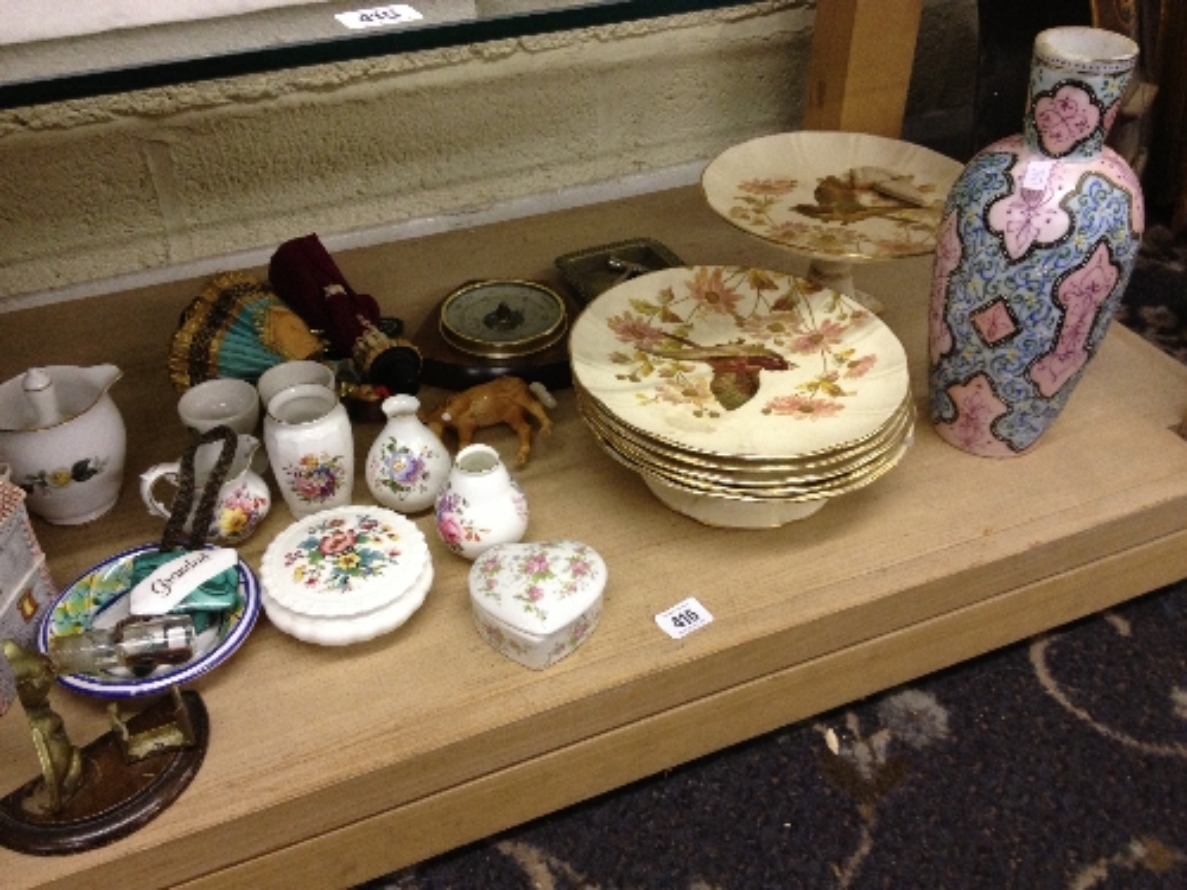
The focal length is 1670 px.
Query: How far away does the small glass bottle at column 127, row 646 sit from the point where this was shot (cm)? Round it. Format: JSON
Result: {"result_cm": 98}
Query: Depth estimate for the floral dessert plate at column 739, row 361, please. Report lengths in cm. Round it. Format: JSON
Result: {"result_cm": 119}
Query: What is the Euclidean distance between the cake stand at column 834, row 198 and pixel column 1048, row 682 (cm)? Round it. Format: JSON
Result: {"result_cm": 40}
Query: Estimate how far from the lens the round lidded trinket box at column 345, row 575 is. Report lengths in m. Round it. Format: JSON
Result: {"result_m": 1.05}
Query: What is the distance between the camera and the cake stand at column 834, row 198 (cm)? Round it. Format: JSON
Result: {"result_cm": 129}
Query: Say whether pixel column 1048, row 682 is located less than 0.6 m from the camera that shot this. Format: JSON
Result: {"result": false}
